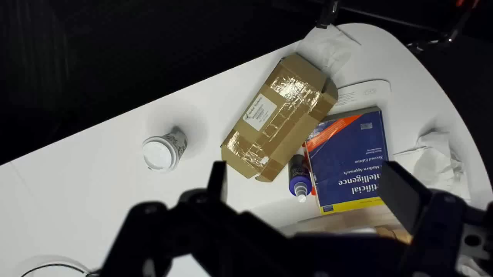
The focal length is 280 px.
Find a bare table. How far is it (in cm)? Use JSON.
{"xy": [96, 184], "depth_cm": 84.0}
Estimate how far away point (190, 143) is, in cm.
76.8
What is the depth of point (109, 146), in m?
0.792
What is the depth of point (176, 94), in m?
0.730
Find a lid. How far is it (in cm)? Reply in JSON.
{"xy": [158, 154], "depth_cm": 65.2}
